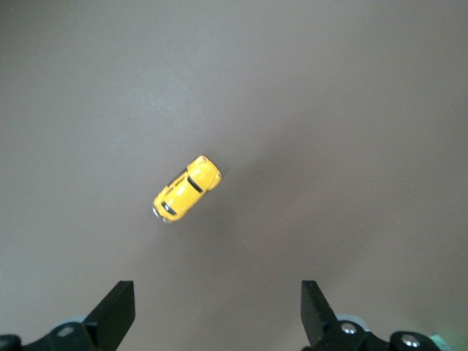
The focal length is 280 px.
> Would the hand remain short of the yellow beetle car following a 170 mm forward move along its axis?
yes
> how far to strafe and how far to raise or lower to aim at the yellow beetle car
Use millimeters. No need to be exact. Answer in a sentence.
The sideways and vertical offset from the gripper's axis to the yellow beetle car is 40 mm to the left and 43 mm up.
